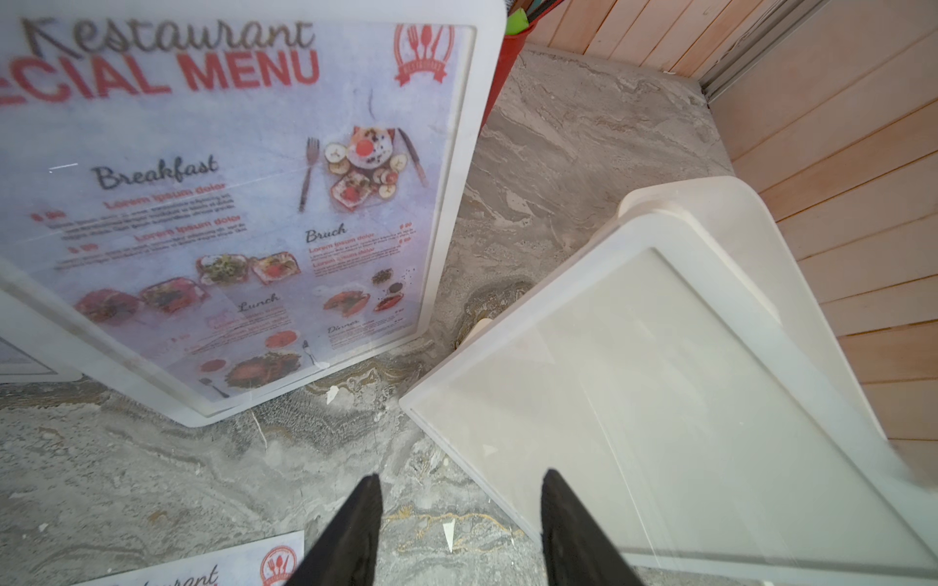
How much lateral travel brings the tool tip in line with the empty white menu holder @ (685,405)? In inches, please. right by 3 in
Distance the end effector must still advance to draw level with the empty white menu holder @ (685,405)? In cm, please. 3 cm
